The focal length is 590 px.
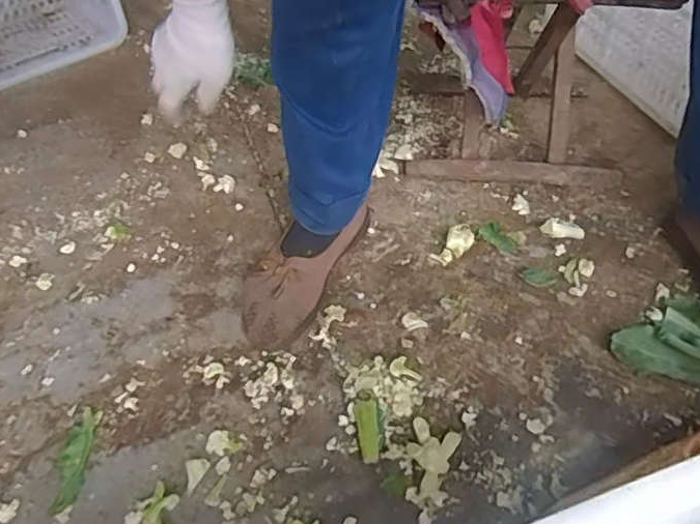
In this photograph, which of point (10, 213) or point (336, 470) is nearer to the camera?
point (336, 470)

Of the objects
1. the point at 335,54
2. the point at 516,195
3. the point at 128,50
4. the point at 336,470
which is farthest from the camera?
the point at 128,50

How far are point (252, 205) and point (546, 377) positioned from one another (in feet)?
1.397

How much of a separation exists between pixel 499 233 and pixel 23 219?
2.124ft

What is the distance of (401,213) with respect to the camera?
0.785 m

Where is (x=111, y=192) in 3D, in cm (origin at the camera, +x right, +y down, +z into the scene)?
(-34.6, -10.6, 84.1)

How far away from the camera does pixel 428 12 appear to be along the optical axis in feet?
2.081

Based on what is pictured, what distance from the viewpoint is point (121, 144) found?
91.2 cm

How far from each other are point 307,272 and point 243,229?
0.157 m

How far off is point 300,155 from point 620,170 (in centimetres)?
46.8

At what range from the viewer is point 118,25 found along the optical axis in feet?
3.575

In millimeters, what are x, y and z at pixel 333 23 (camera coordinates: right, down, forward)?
(-15, -214, 499)

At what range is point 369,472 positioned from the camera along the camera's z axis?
578 millimetres

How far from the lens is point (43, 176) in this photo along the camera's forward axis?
87.8cm

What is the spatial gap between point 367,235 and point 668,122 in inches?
19.04

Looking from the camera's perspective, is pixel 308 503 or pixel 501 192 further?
pixel 501 192

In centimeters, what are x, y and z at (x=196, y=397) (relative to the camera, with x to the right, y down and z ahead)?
(-15.9, 13.3, 63.1)

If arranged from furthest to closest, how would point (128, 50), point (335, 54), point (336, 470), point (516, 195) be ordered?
point (128, 50) → point (516, 195) → point (336, 470) → point (335, 54)

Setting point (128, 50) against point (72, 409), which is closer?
point (72, 409)

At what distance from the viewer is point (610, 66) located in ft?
3.003

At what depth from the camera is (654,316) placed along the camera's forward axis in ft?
2.200

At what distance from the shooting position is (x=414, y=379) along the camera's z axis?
0.634 meters

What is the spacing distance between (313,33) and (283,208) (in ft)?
1.034
